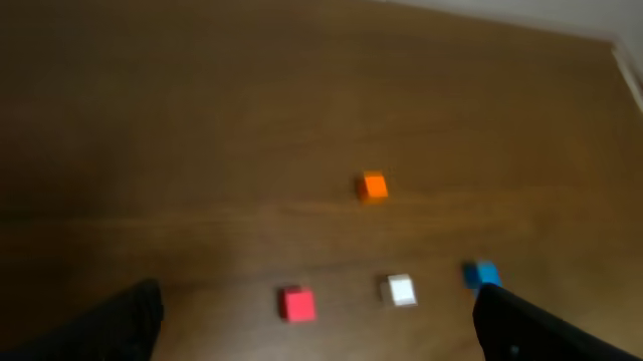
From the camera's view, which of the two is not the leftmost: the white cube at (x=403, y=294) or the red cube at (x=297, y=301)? the white cube
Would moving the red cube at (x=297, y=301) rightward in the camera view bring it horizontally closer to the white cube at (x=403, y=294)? yes
